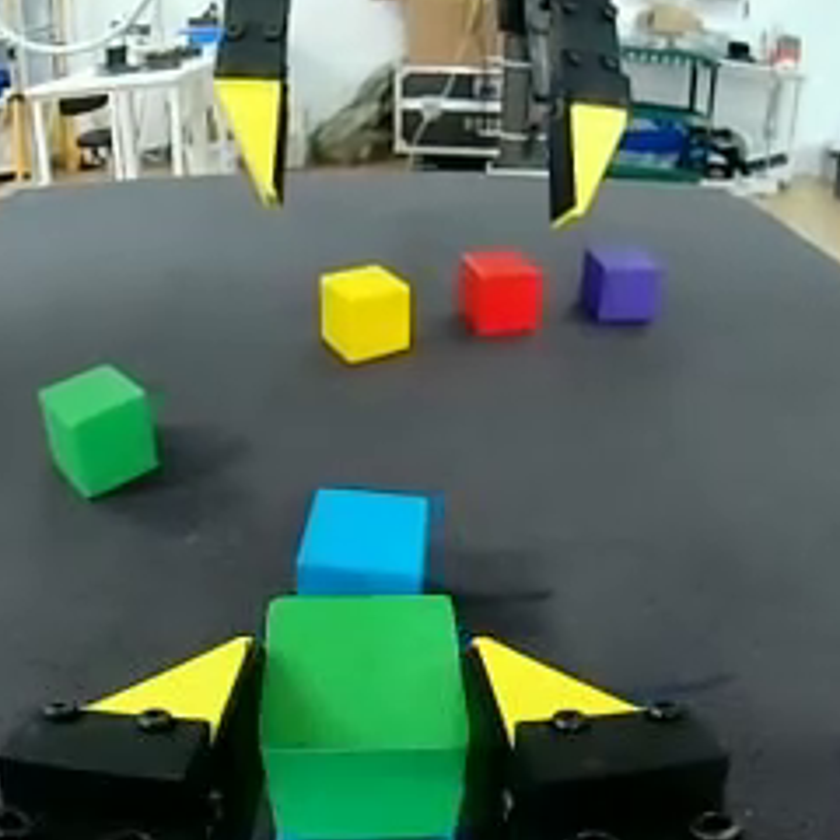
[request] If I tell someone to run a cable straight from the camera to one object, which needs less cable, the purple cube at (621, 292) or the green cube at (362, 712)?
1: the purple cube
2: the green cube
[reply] 2
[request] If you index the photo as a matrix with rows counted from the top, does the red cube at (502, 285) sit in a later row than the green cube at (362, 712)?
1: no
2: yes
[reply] 1
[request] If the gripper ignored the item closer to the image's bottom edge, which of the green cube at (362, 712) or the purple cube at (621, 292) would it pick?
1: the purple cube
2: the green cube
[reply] 1
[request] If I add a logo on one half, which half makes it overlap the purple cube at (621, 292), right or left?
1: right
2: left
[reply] 1
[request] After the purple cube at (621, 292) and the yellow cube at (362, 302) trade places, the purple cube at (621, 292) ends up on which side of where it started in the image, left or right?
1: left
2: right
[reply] 1
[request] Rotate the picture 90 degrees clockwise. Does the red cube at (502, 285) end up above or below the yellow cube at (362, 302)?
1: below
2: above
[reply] 1
